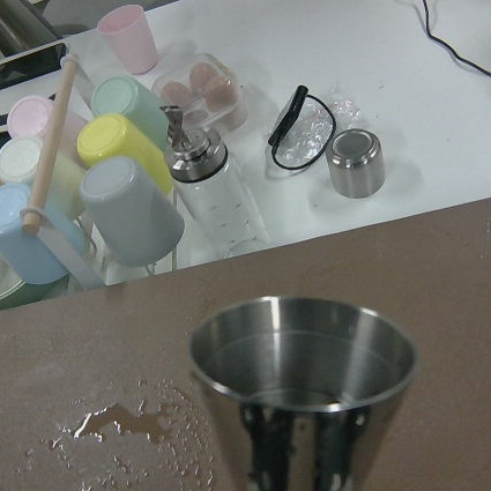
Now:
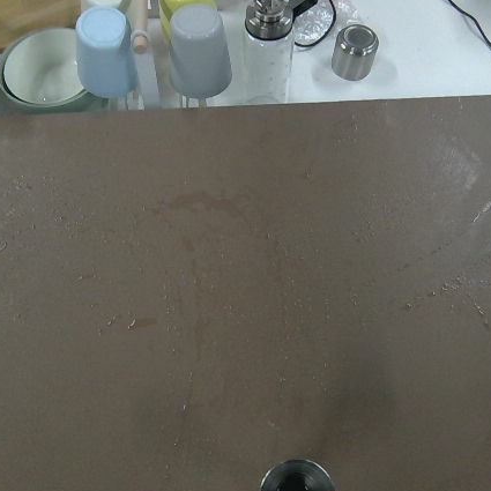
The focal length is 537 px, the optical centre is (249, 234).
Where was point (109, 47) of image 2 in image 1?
[11, 231]
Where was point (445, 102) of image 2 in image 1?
[466, 210]
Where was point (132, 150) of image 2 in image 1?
[41, 355]
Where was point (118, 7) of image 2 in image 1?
[29, 181]
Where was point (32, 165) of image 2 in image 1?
out of view
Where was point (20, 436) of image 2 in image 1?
out of view
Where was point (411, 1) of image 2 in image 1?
[432, 84]
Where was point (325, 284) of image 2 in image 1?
out of view
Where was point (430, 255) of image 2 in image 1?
[466, 483]
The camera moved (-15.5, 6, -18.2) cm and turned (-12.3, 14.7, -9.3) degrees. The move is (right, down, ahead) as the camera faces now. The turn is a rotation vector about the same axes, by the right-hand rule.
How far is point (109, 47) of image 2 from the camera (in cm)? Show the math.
Match in image 1: (11, 231)
Lens distortion: small
With the camera's turn undone = (11, 231) rotated by (12.3, -14.7, 9.3) degrees = (-178, 43)
Parallax in x = -178 - 109 = -287 px
Pixels from centre = -178 - 249 = -427 px
Depth = (focal length · move right - pixels from centre · move ahead) / parallax = (537 · (-15.5) - (-427) · (-18.2)) / (-287) = (-8323.5 - 7771.4) / (-287) = -16094.9 / (-287) = 56.1 cm
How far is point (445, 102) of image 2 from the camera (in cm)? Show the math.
Match in image 1: (466, 210)
Lens distortion: small
With the camera's turn undone = (466, 210) rotated by (12.3, -14.7, 9.3) degrees = (332, 121)
Parallax in x = 332 - 445 = -113 px
Pixels from centre = 332 - 249 = 83 px
Depth = (focal length · move right - pixels from centre · move ahead) / parallax = (537 · (-15.5) - 83 · (-18.2)) / (-113) = (-8323.5 - (-1510.6)) / (-113) = -6812.9 / (-113) = 60.3 cm
